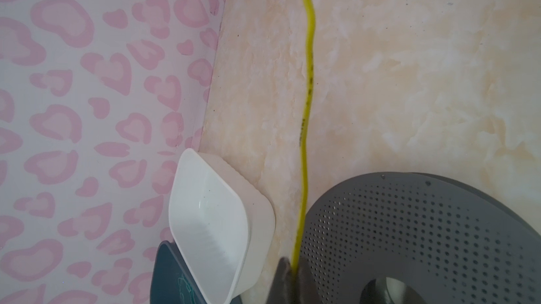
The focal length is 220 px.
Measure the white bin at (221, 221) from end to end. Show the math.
Actual span ~ 25.1 cm
Endpoints: (185, 150), (254, 284)
Span in pixels = sqrt((254 - 185)**2 + (284 - 150)**2) = 151 px
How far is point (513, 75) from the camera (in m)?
0.176
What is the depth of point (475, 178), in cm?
18.5
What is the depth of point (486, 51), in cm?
18.8
